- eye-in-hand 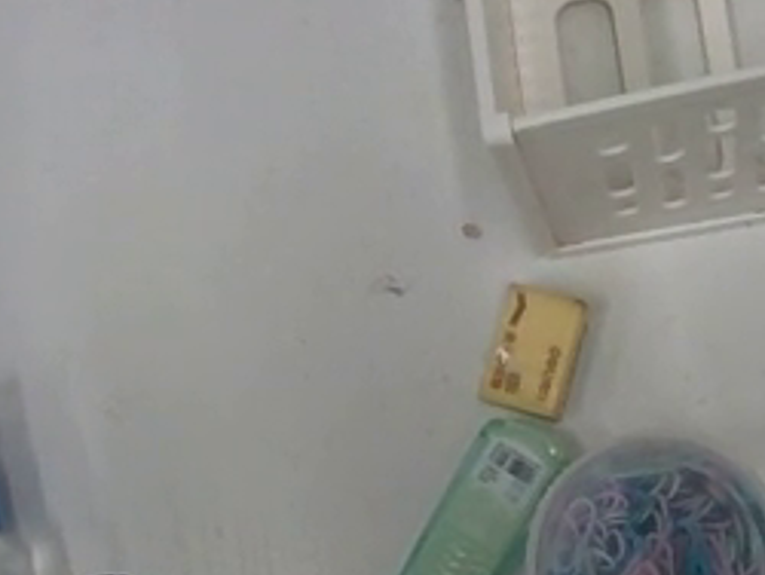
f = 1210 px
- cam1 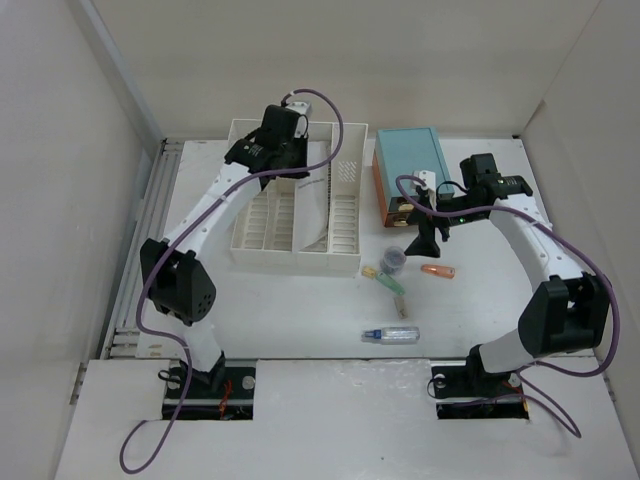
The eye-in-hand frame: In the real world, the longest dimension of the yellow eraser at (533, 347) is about 3 cm.
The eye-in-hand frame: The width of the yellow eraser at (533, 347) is 2 cm.
